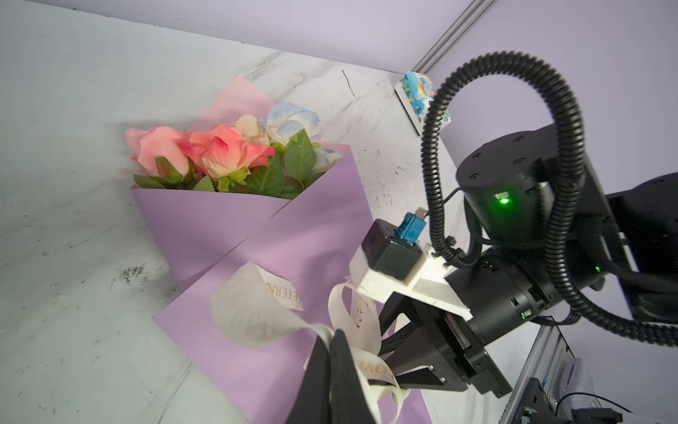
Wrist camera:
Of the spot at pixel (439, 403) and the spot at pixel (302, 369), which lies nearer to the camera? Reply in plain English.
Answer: The spot at pixel (302, 369) is closer.
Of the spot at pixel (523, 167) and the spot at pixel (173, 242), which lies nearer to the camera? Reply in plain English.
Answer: The spot at pixel (523, 167) is closer.
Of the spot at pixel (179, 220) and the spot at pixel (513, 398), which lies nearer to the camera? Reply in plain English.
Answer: The spot at pixel (179, 220) is closer.
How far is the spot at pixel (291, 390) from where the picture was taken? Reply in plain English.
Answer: Approximately 23.6cm.
